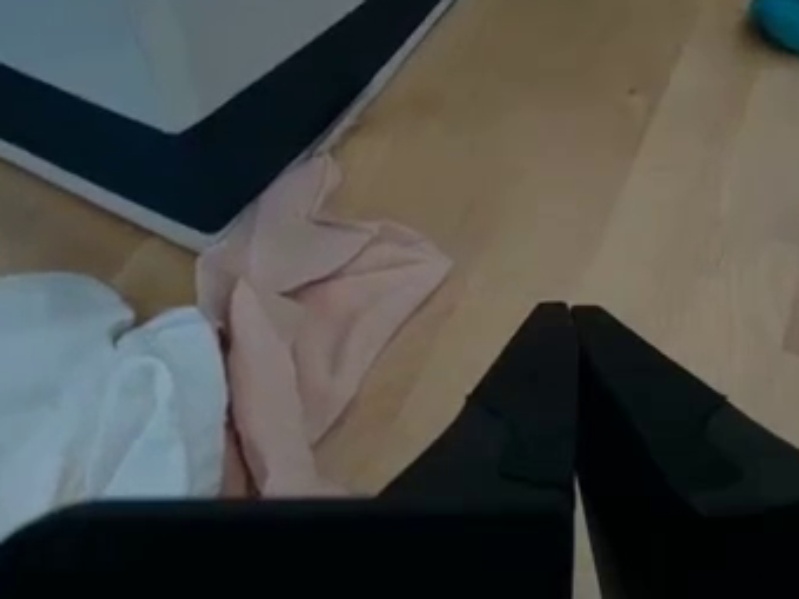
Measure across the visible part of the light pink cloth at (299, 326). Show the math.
Real size ≈ 7.3 cm
Endpoints: (198, 276), (373, 362)
Size in pixels = √((373 − 198)² + (362 − 276)²) = 195 px
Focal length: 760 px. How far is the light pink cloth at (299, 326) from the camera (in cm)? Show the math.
Depth = focal length × real size ÷ size in pixels = 760 × 7.3 ÷ 195 = 28.5 cm
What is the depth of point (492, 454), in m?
0.064
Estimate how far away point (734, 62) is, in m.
0.425
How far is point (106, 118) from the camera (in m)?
0.253
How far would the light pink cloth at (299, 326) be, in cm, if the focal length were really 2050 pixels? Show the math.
Depth = focal length × real size ÷ size in pixels = 2050 × 7.3 ÷ 195 = 76.7 cm
